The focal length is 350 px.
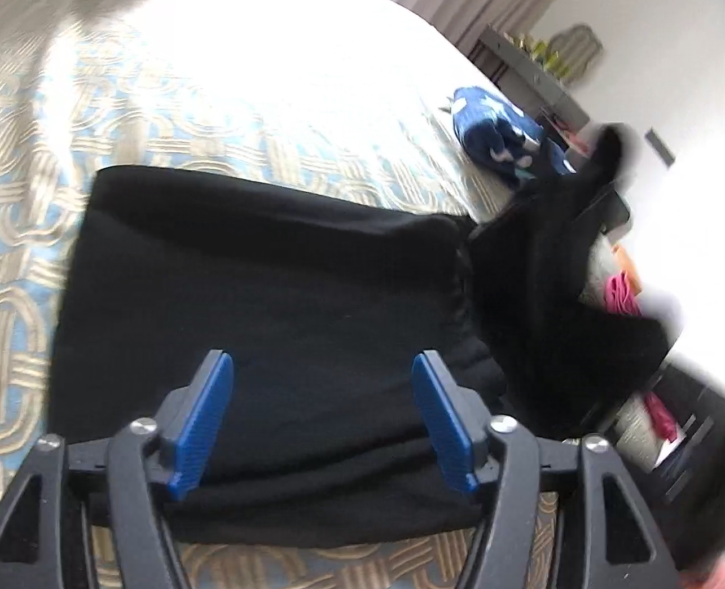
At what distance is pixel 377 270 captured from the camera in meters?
0.230

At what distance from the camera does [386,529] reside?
0.161 meters

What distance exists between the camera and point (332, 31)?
500 millimetres

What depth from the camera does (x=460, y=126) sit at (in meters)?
0.428

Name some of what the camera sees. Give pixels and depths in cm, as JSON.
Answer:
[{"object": "grey shelf", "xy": [533, 71], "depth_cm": 174.2}, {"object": "blue patterned garment", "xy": [495, 134], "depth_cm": 37.5}]

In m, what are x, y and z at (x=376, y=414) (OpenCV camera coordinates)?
(0.009, 0.068, 0.191)

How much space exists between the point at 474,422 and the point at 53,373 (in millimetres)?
176

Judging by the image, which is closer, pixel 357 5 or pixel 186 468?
pixel 186 468

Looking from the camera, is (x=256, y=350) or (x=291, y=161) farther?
(x=291, y=161)

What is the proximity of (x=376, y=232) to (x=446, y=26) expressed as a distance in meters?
2.568

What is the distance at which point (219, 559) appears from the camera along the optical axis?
11.8cm

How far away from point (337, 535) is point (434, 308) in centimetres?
16.2

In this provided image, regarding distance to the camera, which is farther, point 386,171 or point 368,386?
point 386,171

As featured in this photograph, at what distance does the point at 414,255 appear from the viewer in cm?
24.4

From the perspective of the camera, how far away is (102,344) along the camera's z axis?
0.134 metres

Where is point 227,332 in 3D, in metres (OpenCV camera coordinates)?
(-0.069, 0.020, 0.169)

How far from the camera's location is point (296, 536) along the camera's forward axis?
13.7 centimetres

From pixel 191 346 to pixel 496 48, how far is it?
9.054 ft
